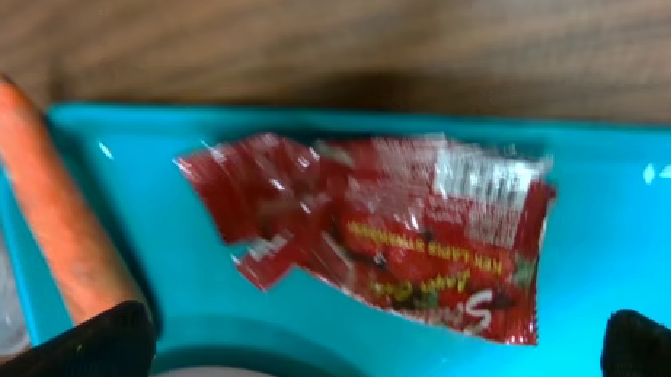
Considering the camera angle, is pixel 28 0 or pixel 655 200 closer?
pixel 655 200

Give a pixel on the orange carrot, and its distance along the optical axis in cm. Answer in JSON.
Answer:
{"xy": [51, 226], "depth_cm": 19.3}

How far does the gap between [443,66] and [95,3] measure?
140 mm

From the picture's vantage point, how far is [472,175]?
15.8 centimetres

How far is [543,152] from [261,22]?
0.381 ft

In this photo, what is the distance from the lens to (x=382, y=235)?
0.171m

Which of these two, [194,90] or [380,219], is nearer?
[380,219]

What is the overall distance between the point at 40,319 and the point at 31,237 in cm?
4.1

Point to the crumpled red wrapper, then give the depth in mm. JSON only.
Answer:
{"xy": [379, 233], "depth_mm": 172}

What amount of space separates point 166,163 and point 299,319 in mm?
89

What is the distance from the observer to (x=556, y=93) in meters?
0.163

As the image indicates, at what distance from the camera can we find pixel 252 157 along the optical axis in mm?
175

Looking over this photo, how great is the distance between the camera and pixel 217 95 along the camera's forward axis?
0.194 meters

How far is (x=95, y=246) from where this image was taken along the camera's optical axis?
7.87 inches

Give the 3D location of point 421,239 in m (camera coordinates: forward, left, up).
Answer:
(0.166, -0.030, -0.018)

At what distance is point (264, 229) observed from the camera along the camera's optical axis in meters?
0.181

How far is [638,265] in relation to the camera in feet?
0.567

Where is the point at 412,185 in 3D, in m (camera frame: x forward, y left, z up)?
(0.166, -0.028, 0.001)

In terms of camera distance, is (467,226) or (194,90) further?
(194,90)
